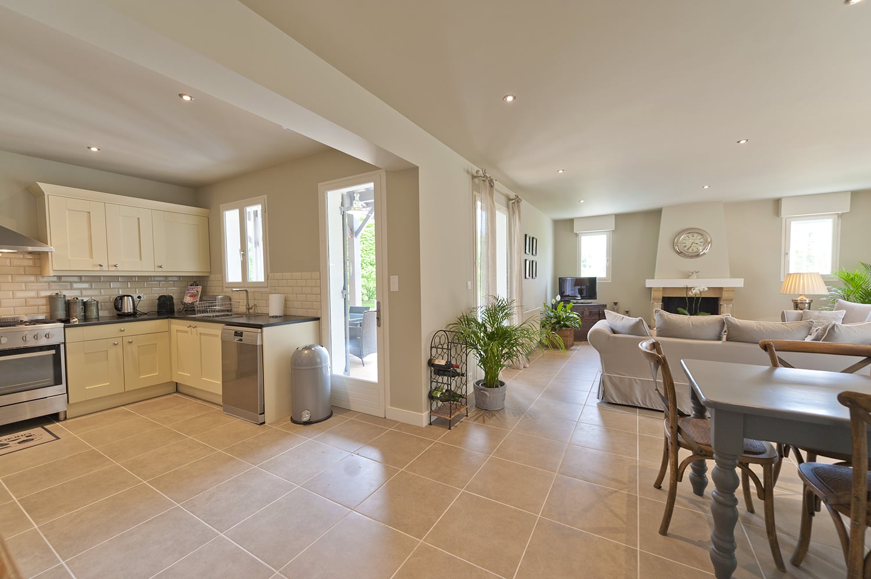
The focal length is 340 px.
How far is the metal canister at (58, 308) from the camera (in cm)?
343.6
